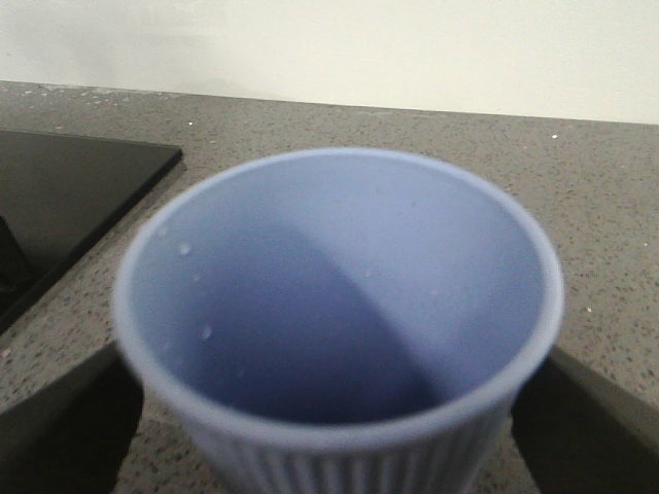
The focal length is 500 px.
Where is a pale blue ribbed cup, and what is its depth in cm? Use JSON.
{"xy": [342, 313], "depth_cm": 14.2}
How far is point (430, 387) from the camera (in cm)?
13.6
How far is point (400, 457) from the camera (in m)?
0.070
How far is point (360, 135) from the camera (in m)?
0.362
